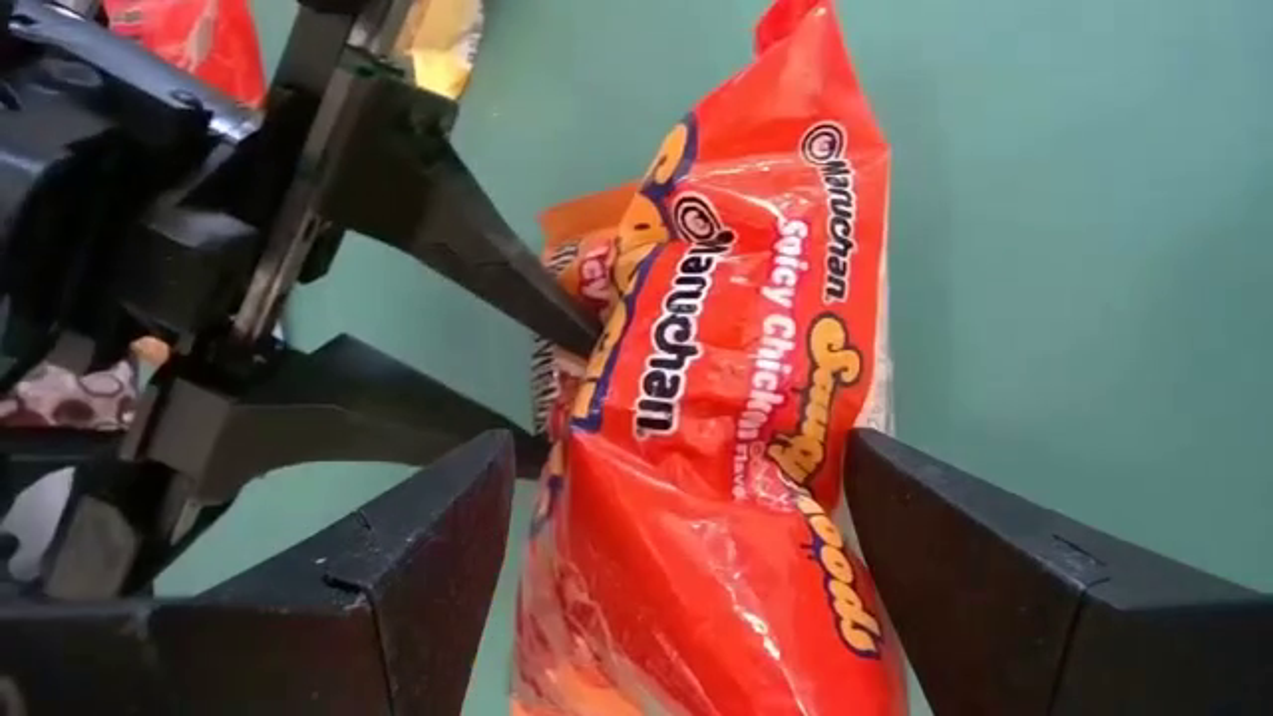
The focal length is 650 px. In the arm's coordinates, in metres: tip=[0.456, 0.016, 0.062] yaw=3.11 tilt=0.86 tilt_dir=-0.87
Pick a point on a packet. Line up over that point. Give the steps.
Packet: at (701, 605)
Spot straight below the gripper: (697, 469)
Error right in the image ≈ 0.007 m
Error up in the image ≈ -0.020 m
Image right, in the arm's axes = (cos(yaw), sin(yaw)) = (cos(3.11), sin(3.11)) = (-1.000, 0.032)
Image up, in the arm's axes = (-sin(yaw), cos(yaw)) = (-0.032, -1.000)
Move = error right × image right + error up × image up = 0.007 × (-1.000, 0.032) + (-0.020) × (-0.032, -1.000) = (-0.006, 0.020) m
New position = tip + move = (0.456, 0.016) + (-0.006, 0.020) = (0.450, 0.036) m
Distance to move = √((-0.006)² + 0.020²) = 0.021 m
Lined up already (within 0.02 m)? 0.021 ≥ 0.02, so no
